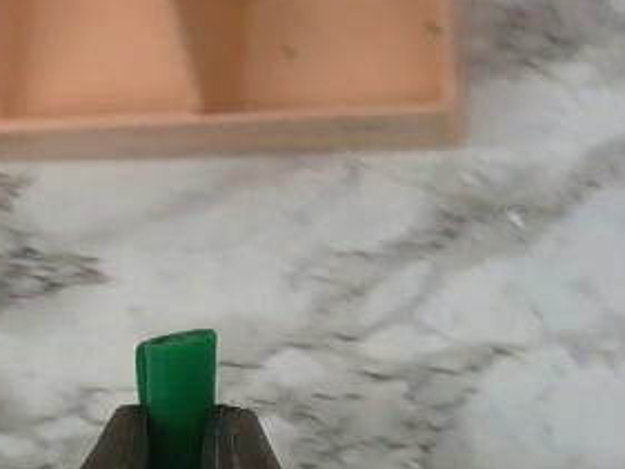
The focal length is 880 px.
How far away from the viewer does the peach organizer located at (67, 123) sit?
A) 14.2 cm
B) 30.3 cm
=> B
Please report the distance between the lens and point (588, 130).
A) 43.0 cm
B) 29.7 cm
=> B
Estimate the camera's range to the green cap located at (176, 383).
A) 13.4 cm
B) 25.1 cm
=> A
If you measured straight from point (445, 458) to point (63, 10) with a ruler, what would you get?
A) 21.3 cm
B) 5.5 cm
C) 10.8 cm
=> A
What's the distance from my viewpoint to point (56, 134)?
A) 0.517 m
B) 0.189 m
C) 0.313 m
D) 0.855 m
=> C
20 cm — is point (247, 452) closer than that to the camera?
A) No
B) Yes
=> B
